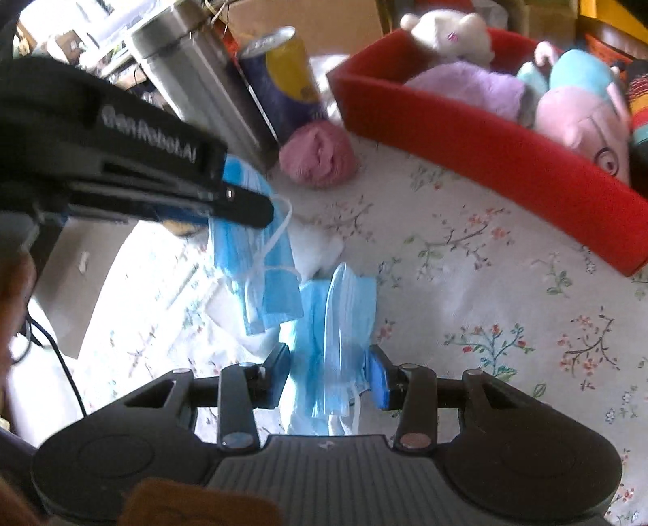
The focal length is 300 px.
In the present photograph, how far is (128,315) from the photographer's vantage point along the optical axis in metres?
0.262

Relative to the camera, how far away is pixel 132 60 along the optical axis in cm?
73.7

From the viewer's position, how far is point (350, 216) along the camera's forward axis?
8.87 inches

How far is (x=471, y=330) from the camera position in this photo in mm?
166

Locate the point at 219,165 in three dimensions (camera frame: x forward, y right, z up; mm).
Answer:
(83, -33, 35)

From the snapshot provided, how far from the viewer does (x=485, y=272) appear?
0.579ft

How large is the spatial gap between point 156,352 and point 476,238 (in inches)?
10.70

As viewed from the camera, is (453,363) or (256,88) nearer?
(453,363)

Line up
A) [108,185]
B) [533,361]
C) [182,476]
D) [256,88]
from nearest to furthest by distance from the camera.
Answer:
[182,476]
[108,185]
[533,361]
[256,88]

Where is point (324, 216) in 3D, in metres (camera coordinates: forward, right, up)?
(0.232, -0.002, 0.051)

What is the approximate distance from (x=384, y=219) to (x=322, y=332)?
11.3cm

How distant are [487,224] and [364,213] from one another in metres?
0.092

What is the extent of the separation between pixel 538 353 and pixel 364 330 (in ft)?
0.368

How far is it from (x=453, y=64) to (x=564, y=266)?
203mm

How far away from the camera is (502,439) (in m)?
0.051

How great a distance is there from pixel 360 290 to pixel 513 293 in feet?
0.338

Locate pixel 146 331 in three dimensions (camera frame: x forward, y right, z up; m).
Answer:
(0.245, -0.169, -0.047)

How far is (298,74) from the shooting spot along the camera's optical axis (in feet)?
0.654

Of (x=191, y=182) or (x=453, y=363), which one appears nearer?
(x=191, y=182)

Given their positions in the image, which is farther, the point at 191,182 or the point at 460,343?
the point at 460,343

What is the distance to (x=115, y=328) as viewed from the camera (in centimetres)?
26.4

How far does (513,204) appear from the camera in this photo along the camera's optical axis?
0.188 m

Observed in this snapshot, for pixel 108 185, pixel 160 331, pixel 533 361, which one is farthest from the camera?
pixel 160 331
